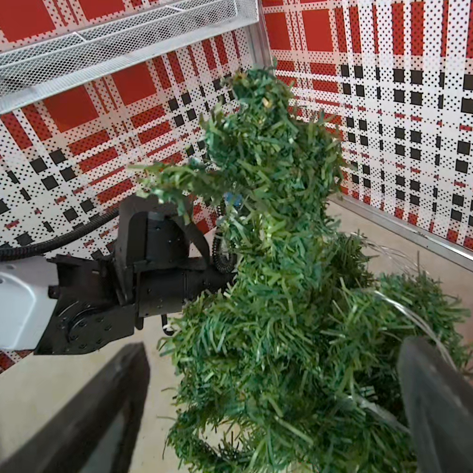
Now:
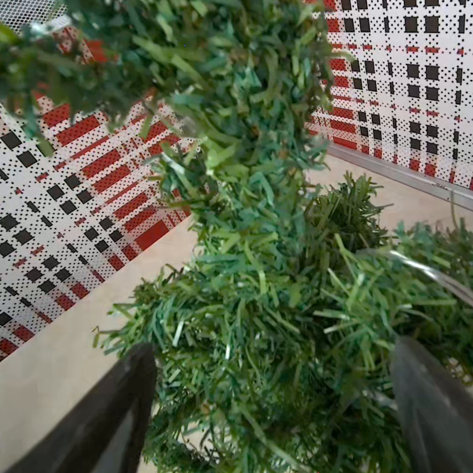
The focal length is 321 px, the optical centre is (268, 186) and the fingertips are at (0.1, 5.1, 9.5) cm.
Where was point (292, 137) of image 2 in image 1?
[318, 217]
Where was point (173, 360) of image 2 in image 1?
[210, 364]
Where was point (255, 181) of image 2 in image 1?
[294, 241]
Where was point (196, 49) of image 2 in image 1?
[270, 167]
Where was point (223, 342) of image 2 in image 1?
[251, 351]
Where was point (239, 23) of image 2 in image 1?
[295, 153]
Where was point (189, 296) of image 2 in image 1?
[232, 314]
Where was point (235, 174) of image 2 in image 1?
[282, 236]
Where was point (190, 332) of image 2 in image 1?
[226, 343]
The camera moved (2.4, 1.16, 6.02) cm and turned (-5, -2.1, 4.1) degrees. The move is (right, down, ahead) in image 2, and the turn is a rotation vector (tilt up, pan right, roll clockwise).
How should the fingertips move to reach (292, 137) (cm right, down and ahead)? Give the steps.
Match in image 1: (318, 217)
Lens distortion: small, but non-square pixels can throw off triangulation
Depth: about 10.3 cm
Right of the camera = (x - centre x) * depth / focal length = (292 - 268) * 10.3 / 321 = 0.8 cm
Down from the camera = (y - centre y) * depth / focal length = (137 - 186) * 10.3 / 321 = -1.6 cm
From the fingertips = (right, down, depth) - fingertips = (0.8, -1.6, 10.3) - (0.1, 5.1, 9.5) = (0.7, -6.7, 0.8) cm
Between the fingers? no
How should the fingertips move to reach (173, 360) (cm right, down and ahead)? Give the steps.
Match in image 1: (210, 364)
Lens distortion: small
Corrected for the turn = (210, 364) rotated by (5, 2.1, -4.1) degrees = (236, 331)
Parallax in x = 236 - 173 = 63 px
Pixels from centre = 236 - 268 = -32 px
Depth = (focal length * move right - pixels from centre * move ahead) / parallax = (321 * 2.4 - (-32) * 6.02) / 63 = (770.4 - (-192.64)) / 63 = 963.04 / 63 = 15.3 cm
Right of the camera: about -4.6 cm
Down from the camera: about 7.7 cm
From the fingertips = (right, down, depth) - fingertips = (-4.6, 7.7, 15.3) - (0.1, 5.1, 9.5) = (-4.7, 2.6, 5.8) cm
Between the fingers? no
